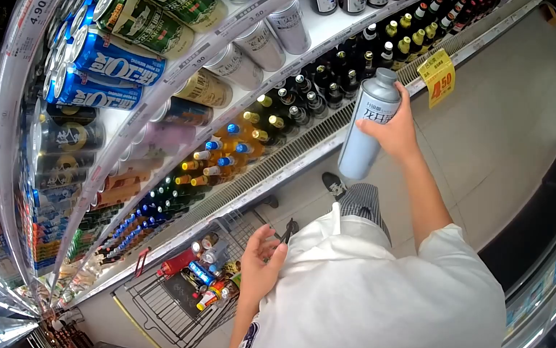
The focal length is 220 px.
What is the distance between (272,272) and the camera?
15.03 inches

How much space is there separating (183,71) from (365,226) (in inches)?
19.15

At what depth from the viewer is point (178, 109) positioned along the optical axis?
0.474m

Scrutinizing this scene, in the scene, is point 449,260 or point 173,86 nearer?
point 449,260

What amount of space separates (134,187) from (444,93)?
143.9cm

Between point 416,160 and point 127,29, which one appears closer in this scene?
point 127,29

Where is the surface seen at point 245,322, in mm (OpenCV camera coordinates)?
(-62, 280, 346)

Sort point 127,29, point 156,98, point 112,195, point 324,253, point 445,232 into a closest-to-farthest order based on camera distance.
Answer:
point 127,29 < point 445,232 < point 156,98 < point 324,253 < point 112,195

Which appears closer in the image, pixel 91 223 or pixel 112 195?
pixel 112 195

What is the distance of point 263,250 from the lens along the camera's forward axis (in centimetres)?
46.0

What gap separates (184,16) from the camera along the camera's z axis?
225 mm

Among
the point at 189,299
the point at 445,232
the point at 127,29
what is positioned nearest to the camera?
the point at 127,29

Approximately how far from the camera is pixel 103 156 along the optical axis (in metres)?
0.366

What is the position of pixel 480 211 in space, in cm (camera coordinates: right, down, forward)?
(145.1, 30.3, 107.8)

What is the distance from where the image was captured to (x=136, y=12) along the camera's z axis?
17.0 cm

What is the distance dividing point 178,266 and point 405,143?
1158 millimetres

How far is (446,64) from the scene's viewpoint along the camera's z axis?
0.711m

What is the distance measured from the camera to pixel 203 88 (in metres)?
0.465

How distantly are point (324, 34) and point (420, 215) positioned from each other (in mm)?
509

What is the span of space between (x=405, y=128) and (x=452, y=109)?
123.0cm

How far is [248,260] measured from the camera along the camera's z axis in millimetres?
389

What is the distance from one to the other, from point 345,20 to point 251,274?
0.663m

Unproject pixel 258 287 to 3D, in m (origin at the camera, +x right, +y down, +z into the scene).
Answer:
(-0.036, 0.208, 0.368)
